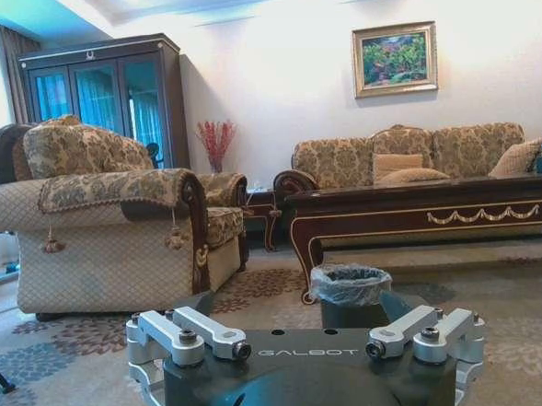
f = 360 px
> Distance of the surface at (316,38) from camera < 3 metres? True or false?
false
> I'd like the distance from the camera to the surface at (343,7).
3.71 metres
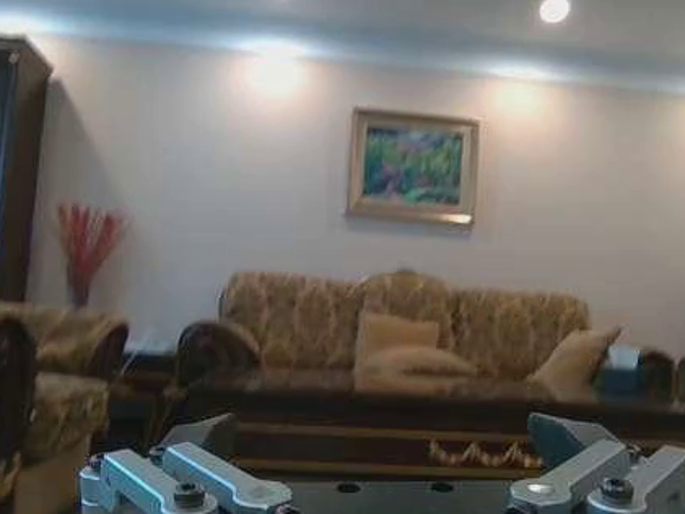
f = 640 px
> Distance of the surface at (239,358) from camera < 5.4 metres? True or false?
true
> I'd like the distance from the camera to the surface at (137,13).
4.00 metres
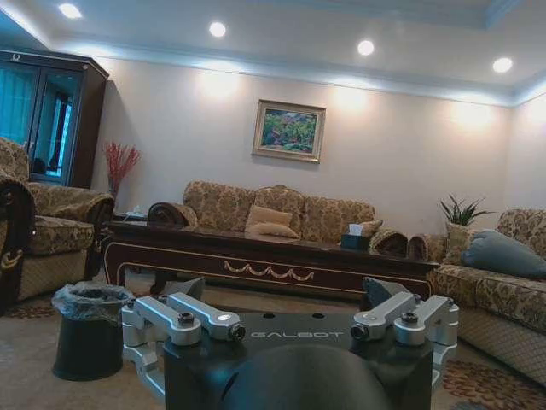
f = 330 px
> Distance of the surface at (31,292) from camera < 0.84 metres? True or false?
false
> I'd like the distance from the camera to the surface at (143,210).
3.87 metres
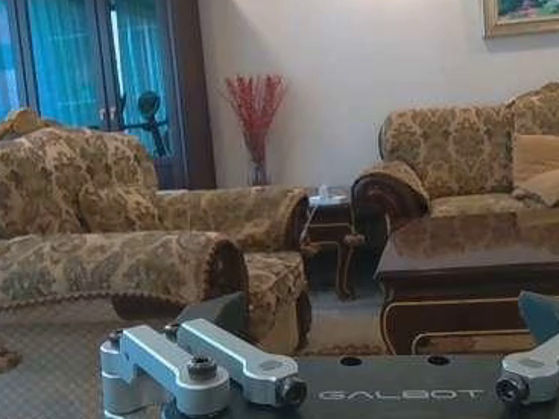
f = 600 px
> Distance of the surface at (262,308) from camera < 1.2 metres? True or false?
false
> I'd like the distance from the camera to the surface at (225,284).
1.70 metres
